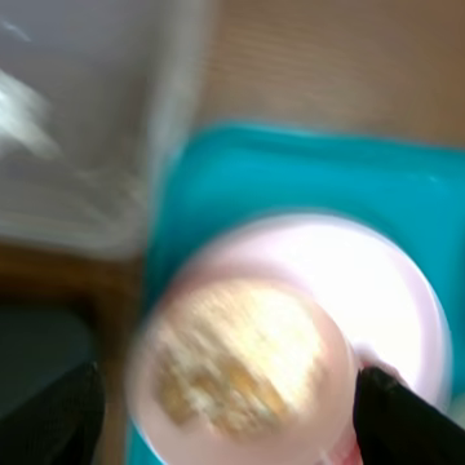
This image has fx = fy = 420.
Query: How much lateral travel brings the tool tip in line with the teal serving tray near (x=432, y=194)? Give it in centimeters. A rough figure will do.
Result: From here, 13 cm to the right.
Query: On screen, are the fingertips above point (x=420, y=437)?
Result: Yes.
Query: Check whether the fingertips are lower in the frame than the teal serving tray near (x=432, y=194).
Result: Yes.
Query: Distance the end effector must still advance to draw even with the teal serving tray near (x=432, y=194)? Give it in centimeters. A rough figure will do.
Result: That'd be 18 cm.
